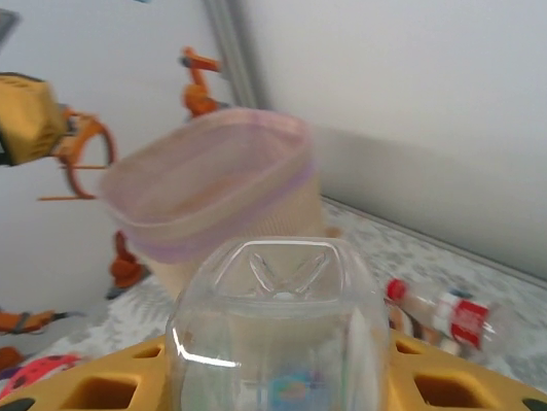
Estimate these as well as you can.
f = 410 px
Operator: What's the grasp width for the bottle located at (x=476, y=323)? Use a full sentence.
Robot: The span of the bottle located at (x=476, y=323) from edge to edge is 5.5 cm.
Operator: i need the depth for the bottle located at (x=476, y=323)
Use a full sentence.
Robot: The bottle located at (x=476, y=323) lies at roughly 48.0 cm from the camera.
